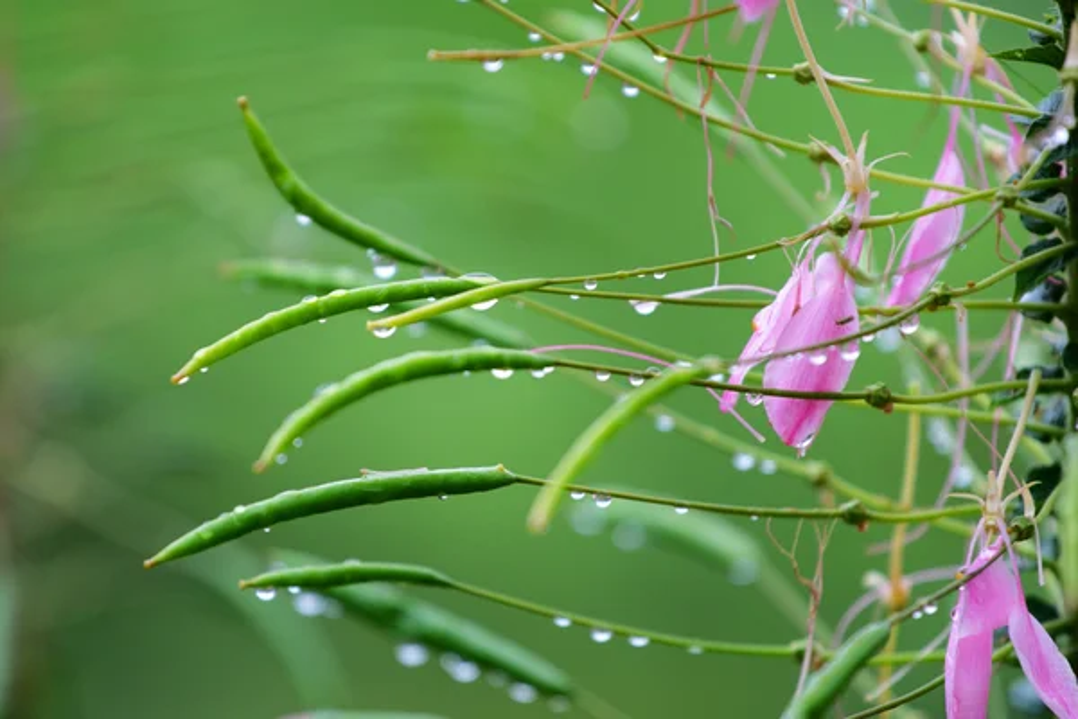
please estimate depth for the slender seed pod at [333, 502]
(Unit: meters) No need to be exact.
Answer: 0.25 meters
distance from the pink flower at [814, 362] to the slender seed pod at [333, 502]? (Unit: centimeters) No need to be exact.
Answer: 7 centimeters
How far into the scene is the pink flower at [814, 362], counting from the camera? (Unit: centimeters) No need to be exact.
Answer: 26 centimeters
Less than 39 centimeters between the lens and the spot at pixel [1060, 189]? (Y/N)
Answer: Y
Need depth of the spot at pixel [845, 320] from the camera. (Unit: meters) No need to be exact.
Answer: 0.25 meters
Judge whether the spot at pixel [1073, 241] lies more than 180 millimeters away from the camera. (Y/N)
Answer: Y
